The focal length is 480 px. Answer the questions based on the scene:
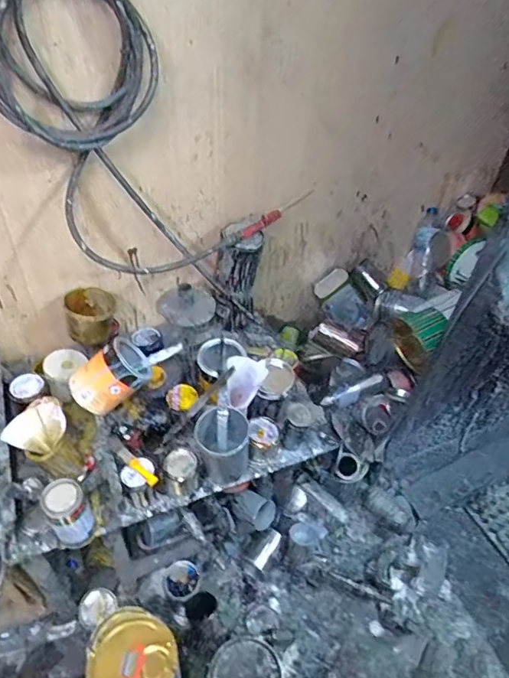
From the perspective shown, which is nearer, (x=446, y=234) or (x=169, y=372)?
(x=169, y=372)

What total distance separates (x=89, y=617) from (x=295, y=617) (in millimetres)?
555

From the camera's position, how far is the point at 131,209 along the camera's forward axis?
1067mm

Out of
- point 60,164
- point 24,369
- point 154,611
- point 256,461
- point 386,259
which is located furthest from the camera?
point 386,259

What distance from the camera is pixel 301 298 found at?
57.92 inches

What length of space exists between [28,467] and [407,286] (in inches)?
46.13

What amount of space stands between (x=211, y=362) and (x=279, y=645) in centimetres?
80.0

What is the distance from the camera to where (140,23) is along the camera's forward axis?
0.790 m

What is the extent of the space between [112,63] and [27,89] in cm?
14.8

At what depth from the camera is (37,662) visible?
1.226 metres

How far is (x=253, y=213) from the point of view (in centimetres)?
122.2

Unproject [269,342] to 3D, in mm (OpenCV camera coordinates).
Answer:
(41, 9, 1303)

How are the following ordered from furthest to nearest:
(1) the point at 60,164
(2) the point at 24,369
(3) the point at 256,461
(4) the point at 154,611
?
(4) the point at 154,611 > (2) the point at 24,369 > (3) the point at 256,461 > (1) the point at 60,164

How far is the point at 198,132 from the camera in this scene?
996 millimetres

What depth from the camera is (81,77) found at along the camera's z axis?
2.726 feet

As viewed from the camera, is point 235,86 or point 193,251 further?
point 193,251

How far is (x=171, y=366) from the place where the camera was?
105.9 centimetres

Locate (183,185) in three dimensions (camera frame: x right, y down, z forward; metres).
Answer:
(-0.159, -0.343, 1.078)

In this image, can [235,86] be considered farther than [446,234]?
No

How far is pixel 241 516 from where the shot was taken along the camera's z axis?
1269 millimetres

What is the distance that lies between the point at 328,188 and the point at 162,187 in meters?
0.450

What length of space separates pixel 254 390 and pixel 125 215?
0.482 m

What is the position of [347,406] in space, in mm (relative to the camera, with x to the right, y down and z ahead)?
(285, 207, 1469)
